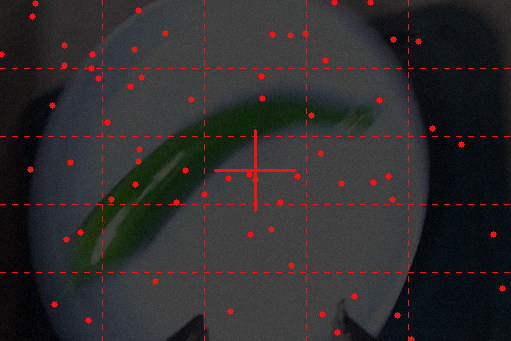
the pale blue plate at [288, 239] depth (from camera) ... 0.288m
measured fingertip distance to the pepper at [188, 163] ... 0.164m
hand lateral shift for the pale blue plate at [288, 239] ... 0.008m to the right
